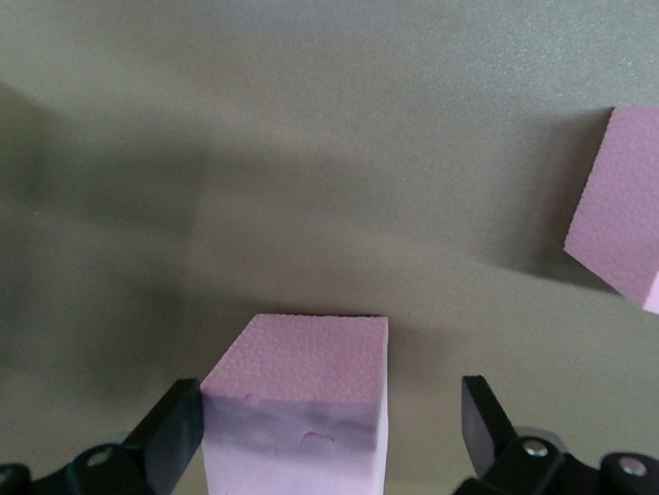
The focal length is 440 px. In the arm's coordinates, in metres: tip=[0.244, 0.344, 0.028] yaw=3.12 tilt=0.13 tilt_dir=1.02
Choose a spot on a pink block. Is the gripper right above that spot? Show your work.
Pink block: pixel (295, 397)
Going straight down, the gripper lands at: (333, 383)
Gap right in the image ≈ -0.008 m
Gap up in the image ≈ 0.012 m (measured parallel to the ground, though from here the point appears below the landing spot)
Image right, in the arm's axes = (cos(yaw), sin(yaw)) = (cos(3.12), sin(3.12)) = (-1.000, 0.022)
Image up, in the arm's axes = (-sin(yaw), cos(yaw)) = (-0.022, -1.000)
Move = gap right × image right + gap up × image up = -0.008 × (-1.000, 0.022) + 0.012 × (-0.022, -1.000) = (0.008, -0.012) m
Goal = tip + move = (0.244, 0.344) + (0.008, -0.012) = (0.252, 0.332) m
Distance to move = √(0.008² + (-0.012)²) = 0.014 m
Lined up (within 0.02 m)? 0.014 < 0.02, so yes
